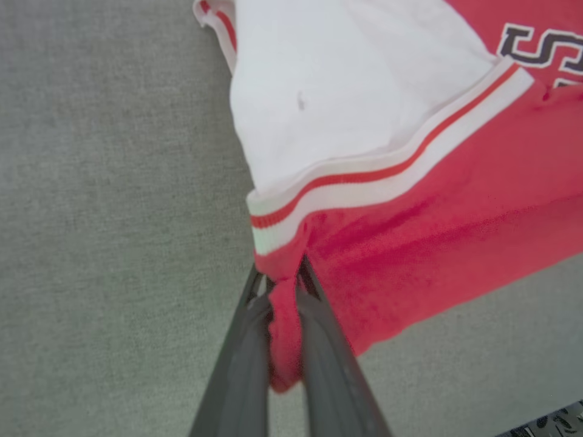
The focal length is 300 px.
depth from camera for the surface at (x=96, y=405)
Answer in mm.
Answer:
Close to 129 millimetres.
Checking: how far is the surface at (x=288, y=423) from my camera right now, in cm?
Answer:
14.9 centimetres, roughly.
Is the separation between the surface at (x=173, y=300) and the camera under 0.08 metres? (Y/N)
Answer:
N
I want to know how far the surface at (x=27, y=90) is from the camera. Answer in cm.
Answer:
Roughly 11.5 centimetres from the viewpoint.
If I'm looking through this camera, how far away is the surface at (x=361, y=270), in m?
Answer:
That's 0.139 metres.
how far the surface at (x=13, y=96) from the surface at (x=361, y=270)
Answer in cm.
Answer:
Roughly 16.6 centimetres in a straight line.
